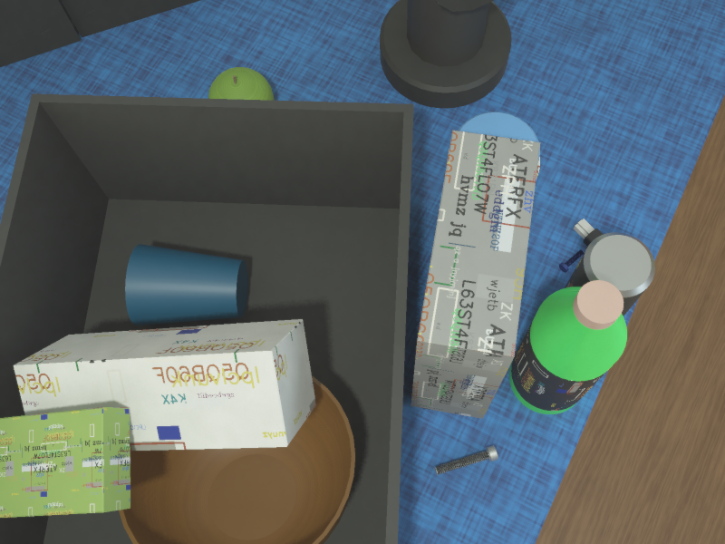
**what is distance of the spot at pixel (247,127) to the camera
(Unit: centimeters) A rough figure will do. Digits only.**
65

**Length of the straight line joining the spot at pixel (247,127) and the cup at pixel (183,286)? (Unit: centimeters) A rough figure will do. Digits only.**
14

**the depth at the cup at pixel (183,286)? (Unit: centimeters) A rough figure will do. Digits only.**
68

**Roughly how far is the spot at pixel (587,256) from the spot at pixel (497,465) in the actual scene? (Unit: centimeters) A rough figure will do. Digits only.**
20

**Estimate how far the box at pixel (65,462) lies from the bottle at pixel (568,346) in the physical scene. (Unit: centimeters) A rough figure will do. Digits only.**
35

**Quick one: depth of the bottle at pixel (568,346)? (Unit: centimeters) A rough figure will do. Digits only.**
56

